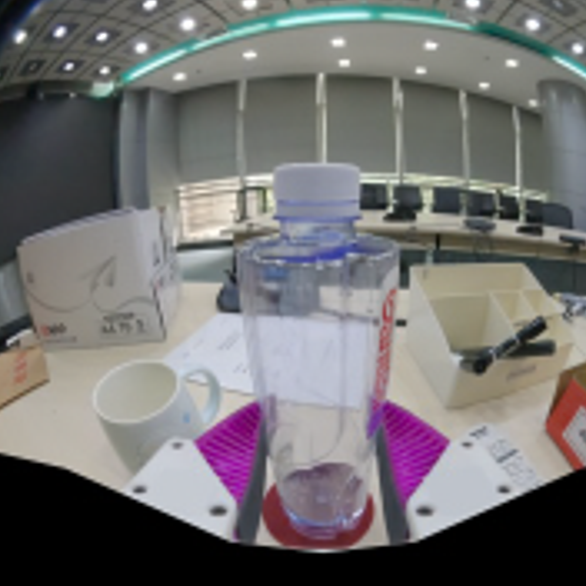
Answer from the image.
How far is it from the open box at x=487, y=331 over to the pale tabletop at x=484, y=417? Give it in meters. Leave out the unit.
0.139
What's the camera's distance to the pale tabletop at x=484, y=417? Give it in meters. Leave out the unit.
0.247
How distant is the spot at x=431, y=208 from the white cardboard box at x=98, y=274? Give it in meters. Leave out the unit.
4.864
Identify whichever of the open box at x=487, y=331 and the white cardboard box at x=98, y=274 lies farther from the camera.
white cardboard box
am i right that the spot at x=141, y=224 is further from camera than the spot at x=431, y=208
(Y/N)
N
